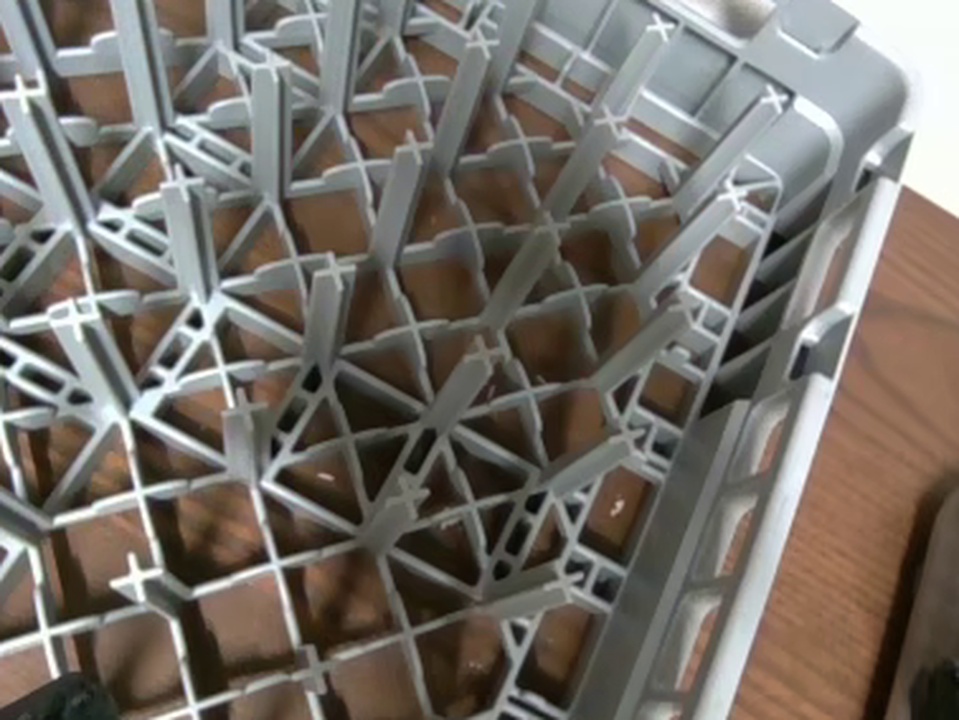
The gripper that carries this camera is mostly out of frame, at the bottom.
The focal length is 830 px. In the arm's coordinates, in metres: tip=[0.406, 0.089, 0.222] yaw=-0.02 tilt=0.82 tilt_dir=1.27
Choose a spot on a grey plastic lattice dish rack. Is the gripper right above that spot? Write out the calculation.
Grey plastic lattice dish rack: pixel (275, 305)
Going straight down, the gripper lands at: (323, 697)
Offset right in the image ≈ -0.030 m
Offset up in the image ≈ 0.149 m
Image right, in the arm's axes = (cos(yaw), sin(yaw)) = (cos(-0.02), sin(-0.02)) = (1.000, -0.020)
Image up, in the arm's axes = (-sin(yaw), cos(yaw)) = (0.020, 1.000)
Move = offset right × image right + offset up × image up = -0.030 × (1.000, -0.020) + 0.149 × (0.020, 1.000) = (-0.027, 0.150) m
Goal = tip + move = (0.406, 0.089) + (-0.027, 0.150) = (0.379, 0.239) m
Distance to move = √((-0.027)² + 0.150²) = 0.152 m
Lined up (within 0.02 m)? 0.152 ≥ 0.02, so no
